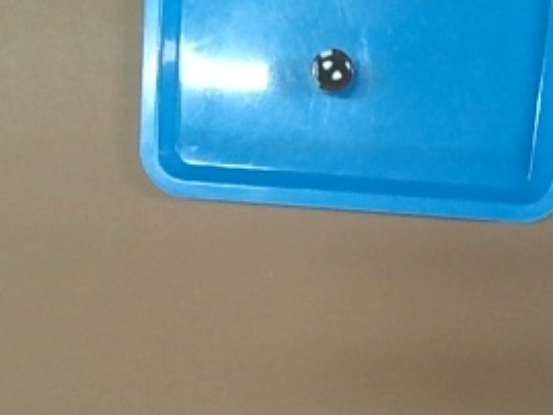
[request] Please determine how far apart the surface at (188,138) and the surface at (428,255) are. (in centimetres) Leave out the unit.
[reply] 21.7
[request] Give a pixel on a blue tray, and its distance along the optical axis in centimetres.
[reply] (202,7), 64.3 centimeters
